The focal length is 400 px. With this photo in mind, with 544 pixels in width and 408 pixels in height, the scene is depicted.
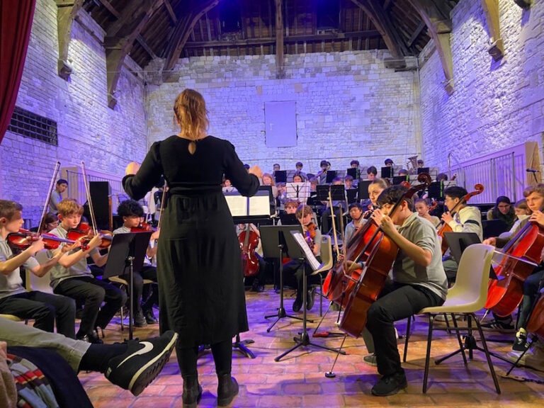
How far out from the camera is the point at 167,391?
261 centimetres

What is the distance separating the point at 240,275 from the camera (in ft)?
7.42

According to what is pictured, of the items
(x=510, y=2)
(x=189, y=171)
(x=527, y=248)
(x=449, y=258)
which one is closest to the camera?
(x=189, y=171)

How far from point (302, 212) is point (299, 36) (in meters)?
11.0

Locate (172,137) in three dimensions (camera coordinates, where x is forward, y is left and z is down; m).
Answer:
(2.11, 0.52, -0.35)

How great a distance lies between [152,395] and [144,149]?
13.2 meters

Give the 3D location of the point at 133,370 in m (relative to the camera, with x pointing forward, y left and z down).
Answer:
(1.68, 0.58, 0.70)

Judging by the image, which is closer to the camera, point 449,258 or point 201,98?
point 201,98

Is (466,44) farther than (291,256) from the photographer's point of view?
Yes

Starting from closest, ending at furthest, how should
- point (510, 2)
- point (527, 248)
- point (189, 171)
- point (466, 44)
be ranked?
1. point (189, 171)
2. point (527, 248)
3. point (510, 2)
4. point (466, 44)

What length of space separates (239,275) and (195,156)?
2.31ft

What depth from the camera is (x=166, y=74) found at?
14.8 m

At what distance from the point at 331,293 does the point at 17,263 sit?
2375 mm

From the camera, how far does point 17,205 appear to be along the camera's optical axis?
3080 millimetres

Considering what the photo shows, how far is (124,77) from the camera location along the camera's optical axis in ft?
43.2

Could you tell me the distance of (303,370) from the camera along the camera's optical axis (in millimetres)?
2918

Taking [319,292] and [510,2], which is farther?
[510,2]

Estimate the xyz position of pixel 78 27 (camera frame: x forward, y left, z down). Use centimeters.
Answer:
(1018, 493, -450)

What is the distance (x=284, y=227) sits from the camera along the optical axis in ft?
12.9

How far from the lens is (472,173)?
10.4 m

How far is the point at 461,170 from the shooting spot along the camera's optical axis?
11.1 meters

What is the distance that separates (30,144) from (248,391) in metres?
7.64

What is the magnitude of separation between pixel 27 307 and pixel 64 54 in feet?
26.6
